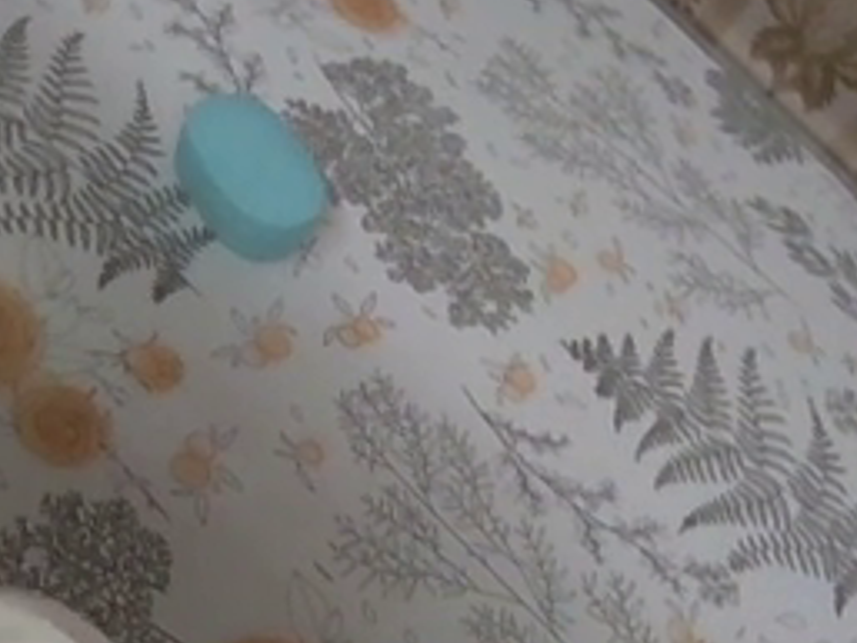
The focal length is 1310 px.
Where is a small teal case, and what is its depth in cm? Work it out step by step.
Position in the image: (255, 178)
Opposite edges: (198, 104), (301, 252)
Apparent size = √((301 − 198)² + (252 − 104)²) = 180 px
Physical size ≈ 6.2 cm
Distance from the camera = focal length × physical size / apparent size = 1310 × 6.2 / 180 = 45.1 cm
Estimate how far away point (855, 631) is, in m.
0.472
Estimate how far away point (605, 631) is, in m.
0.436
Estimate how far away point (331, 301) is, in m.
0.462
